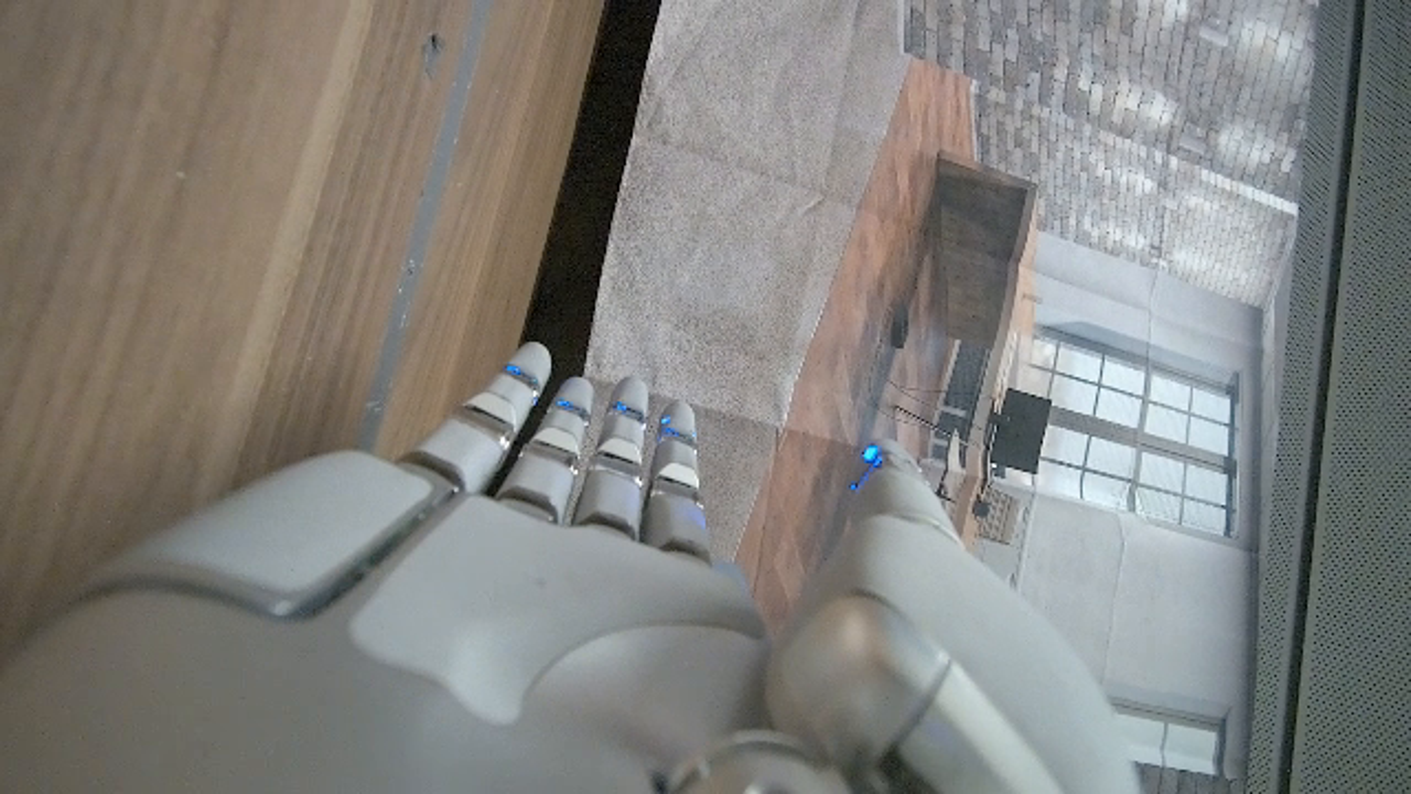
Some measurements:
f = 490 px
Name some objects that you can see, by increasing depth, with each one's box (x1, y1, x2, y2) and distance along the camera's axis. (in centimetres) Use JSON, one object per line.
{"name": "wooden desk", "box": [0, 0, 602, 655], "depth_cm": 12.7}
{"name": "black monitor", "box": [990, 388, 1052, 474], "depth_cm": 51.3}

